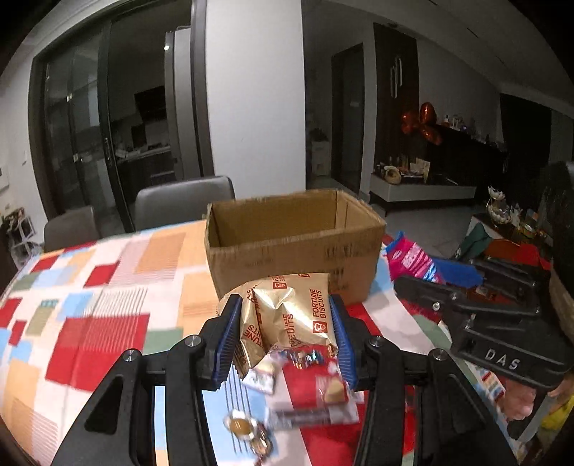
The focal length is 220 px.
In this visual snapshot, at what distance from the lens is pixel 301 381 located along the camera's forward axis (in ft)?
0.805

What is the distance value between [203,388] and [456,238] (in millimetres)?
2594

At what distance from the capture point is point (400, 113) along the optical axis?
6.488 feet

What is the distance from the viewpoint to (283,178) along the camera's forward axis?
143.8 centimetres

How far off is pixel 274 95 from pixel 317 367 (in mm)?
1378

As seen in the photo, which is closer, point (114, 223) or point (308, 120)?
point (114, 223)

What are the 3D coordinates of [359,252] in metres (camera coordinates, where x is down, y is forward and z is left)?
(0.011, 0.282, -0.100)

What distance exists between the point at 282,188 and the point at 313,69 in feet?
9.810

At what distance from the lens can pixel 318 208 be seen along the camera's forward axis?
40.1cm

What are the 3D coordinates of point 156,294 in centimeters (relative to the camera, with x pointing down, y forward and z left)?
(10.1, 38.1, 25.7)

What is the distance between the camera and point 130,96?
222.3 centimetres

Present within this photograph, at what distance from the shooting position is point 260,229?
39.4cm

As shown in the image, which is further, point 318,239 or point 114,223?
point 114,223

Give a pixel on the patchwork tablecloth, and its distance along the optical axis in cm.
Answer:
(100, 287), 38.6 cm

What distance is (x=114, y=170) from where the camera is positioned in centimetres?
115.6

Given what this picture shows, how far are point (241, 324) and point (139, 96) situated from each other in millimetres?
3896

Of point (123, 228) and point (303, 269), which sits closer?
point (303, 269)

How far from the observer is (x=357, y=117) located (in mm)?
2462
